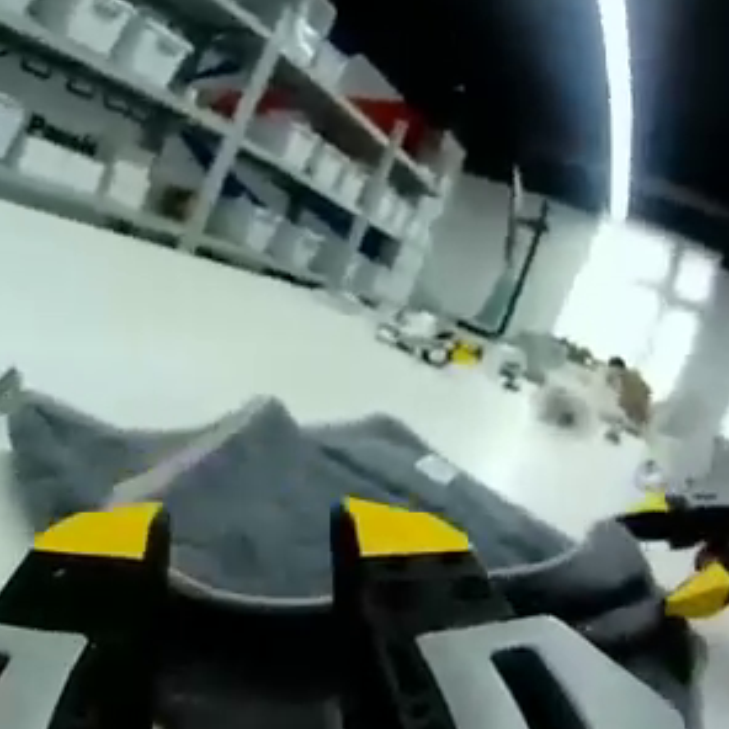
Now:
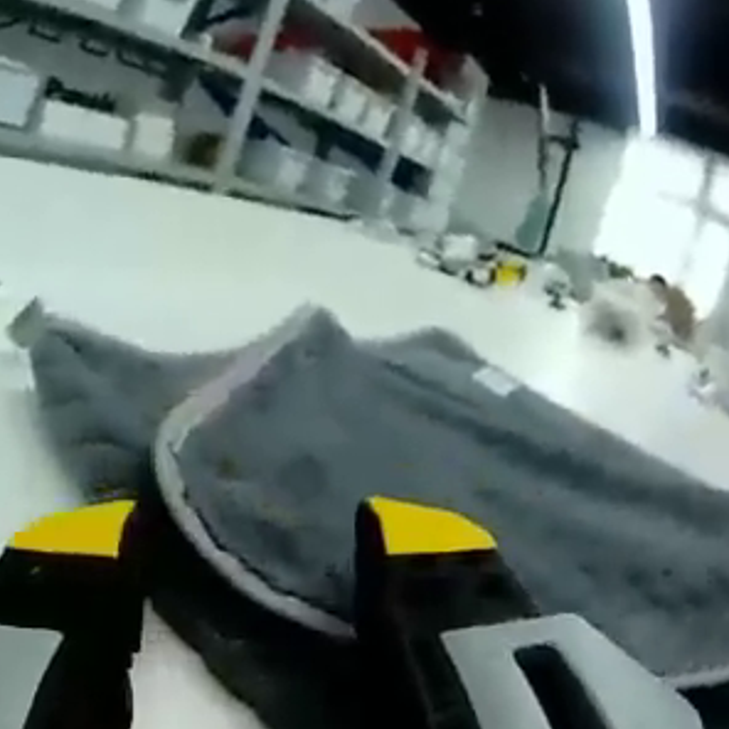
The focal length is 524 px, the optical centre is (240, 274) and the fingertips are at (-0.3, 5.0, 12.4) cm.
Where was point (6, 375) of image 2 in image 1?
out of view
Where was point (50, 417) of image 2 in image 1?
[25, 490]
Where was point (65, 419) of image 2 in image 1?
[39, 493]
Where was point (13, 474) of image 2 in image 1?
out of view
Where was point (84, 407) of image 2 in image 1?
[57, 483]
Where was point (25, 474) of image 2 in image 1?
out of view
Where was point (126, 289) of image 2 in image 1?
[93, 353]
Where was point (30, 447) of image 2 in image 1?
[3, 516]
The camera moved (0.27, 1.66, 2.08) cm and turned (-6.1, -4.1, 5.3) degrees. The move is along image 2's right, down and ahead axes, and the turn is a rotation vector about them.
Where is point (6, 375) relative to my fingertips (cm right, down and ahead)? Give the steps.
Match in image 1: out of view, so can't triangulate
Depth ≈ 20.3 cm
Right of the camera ≈ -9.9 cm
Down from the camera ≈ 4.3 cm
Offset = (right, down, depth) - fingertips = (-9.9, 4.3, 20.3) - (-0.3, 5.0, 12.4) = (-9.6, -0.7, 7.9) cm
Between the fingers? no
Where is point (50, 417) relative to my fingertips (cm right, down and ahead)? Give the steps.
Match in image 1: (25, 490)
Lens distortion: too large to triangulate
Depth ≈ 17.9 cm
Right of the camera ≈ -7.0 cm
Down from the camera ≈ 5.2 cm
Offset = (right, down, depth) - fingertips = (-7.0, 5.2, 17.9) - (-0.3, 5.0, 12.4) = (-6.7, 0.2, 5.5) cm
Between the fingers? no
